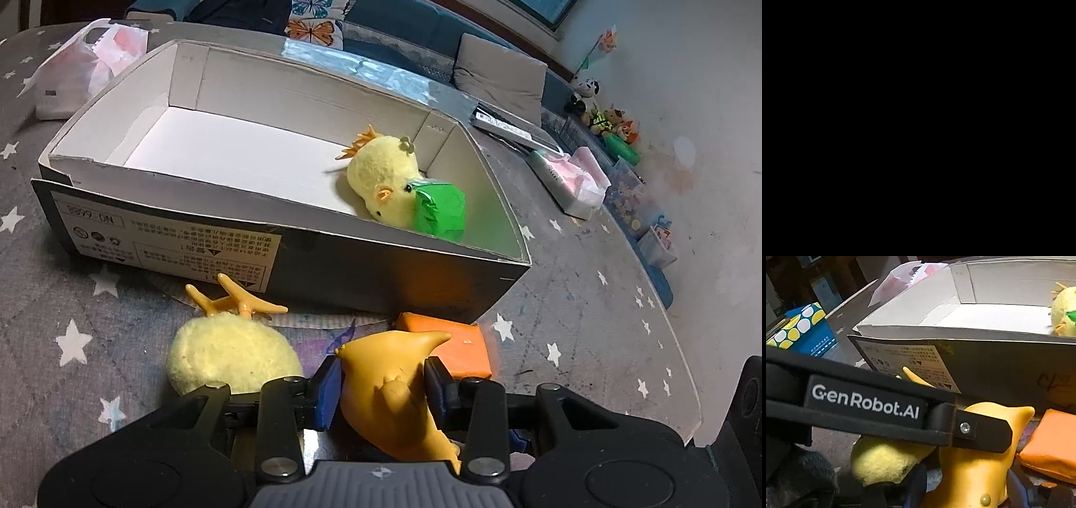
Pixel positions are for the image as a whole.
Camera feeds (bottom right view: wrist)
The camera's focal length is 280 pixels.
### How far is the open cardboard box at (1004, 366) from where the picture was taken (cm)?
Approximately 18.9 cm

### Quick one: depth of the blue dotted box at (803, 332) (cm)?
Approximately 46.4 cm

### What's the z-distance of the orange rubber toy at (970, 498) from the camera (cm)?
Approximately 12.1 cm

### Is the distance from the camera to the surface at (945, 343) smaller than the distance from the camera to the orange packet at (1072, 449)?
No

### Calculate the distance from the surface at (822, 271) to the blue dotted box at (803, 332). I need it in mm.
Approximately 2078 mm

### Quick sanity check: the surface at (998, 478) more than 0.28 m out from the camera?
No

